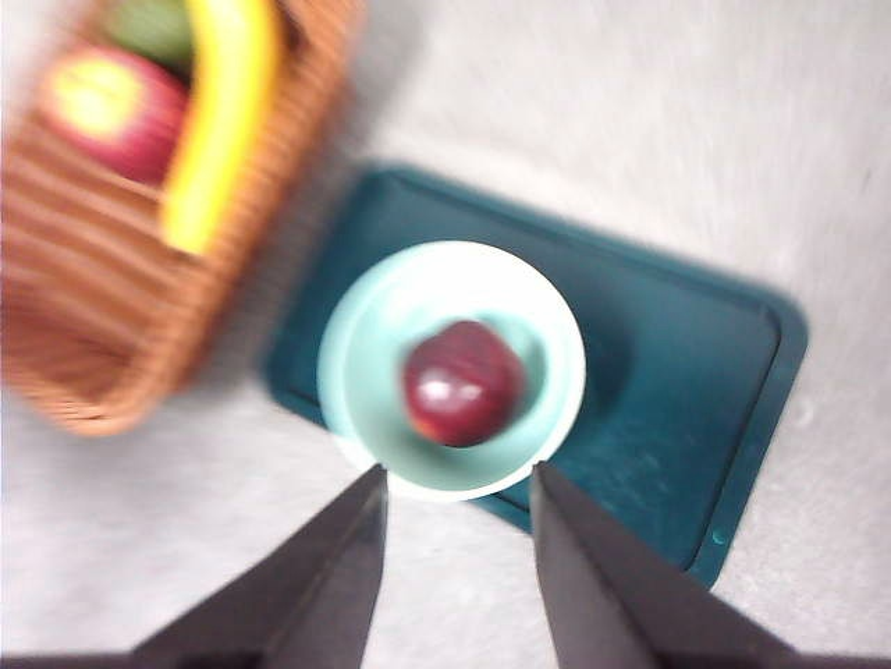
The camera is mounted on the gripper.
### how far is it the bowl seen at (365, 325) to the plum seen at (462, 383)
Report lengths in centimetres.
Close to 6.4 centimetres.

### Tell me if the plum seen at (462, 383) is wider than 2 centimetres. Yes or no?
yes

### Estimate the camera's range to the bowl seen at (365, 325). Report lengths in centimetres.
Somewhere near 31.7 centimetres.

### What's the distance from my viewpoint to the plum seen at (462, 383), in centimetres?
The depth is 28.5 centimetres.

